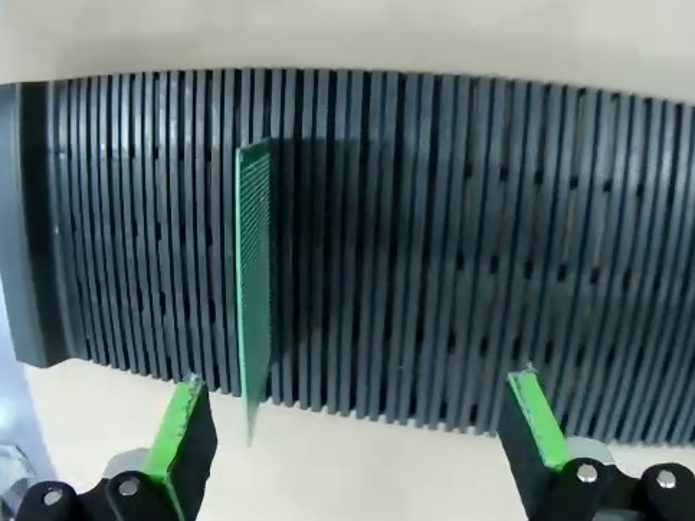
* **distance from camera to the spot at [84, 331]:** 12.0in.
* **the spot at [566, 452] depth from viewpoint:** 4.0in.
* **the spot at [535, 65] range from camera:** 8.9in.
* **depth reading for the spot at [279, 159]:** 9.7in.
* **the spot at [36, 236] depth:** 10.8in.
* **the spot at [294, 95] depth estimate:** 9.3in.
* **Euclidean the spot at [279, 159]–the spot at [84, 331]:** 6.9in.
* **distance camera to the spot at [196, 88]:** 9.7in.
